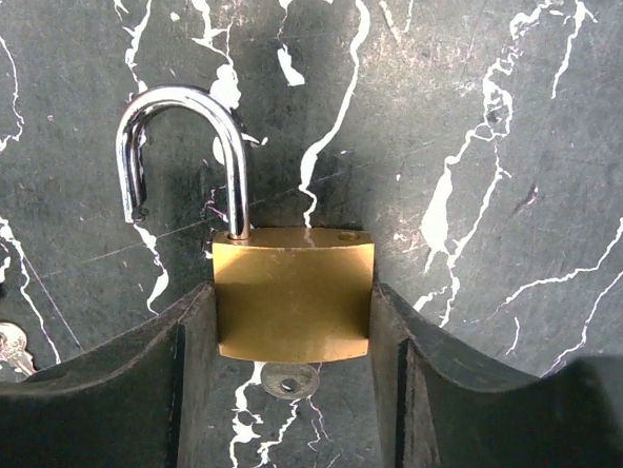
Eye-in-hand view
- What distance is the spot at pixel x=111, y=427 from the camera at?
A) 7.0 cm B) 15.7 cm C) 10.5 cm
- A)
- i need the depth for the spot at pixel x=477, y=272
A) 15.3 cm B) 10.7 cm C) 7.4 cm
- A)
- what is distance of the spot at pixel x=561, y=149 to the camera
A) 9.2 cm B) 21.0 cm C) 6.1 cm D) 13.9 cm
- D)
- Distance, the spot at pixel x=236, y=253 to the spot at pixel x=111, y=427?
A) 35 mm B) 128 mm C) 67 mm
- C)
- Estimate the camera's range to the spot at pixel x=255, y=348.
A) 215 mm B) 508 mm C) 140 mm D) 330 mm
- C)
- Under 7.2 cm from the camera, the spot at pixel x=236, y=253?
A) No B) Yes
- A)
